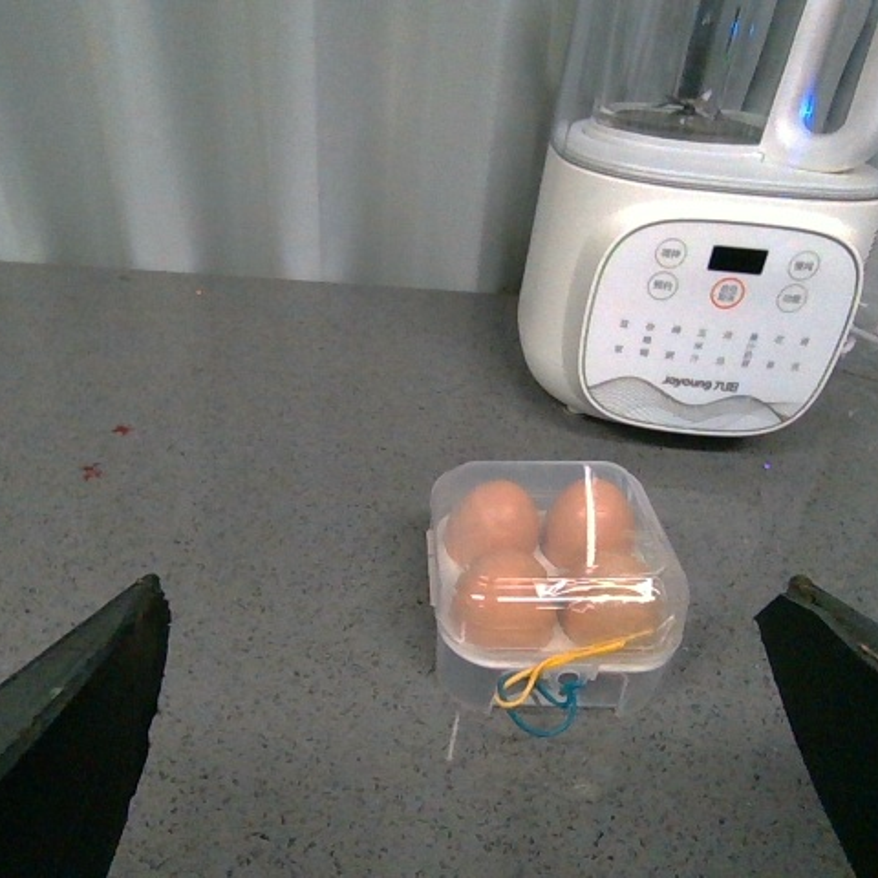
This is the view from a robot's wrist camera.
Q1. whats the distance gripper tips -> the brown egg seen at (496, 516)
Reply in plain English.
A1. Around 0.218 m to the brown egg seen at (496, 516).

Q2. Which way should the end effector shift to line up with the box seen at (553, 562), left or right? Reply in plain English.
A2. Should be right.

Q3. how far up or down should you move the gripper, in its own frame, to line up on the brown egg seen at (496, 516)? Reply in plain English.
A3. The up/down offset of the brown egg seen at (496, 516) from the tool axis, in gripper coordinates, is 0.114 m down.

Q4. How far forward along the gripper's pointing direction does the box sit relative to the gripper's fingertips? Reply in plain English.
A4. 0.168 m ahead.

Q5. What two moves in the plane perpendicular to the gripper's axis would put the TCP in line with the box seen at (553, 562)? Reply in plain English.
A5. To center the box seen at (553, 562) on the tool axis, the gripper moves 0.057 m right and 0.128 m down.

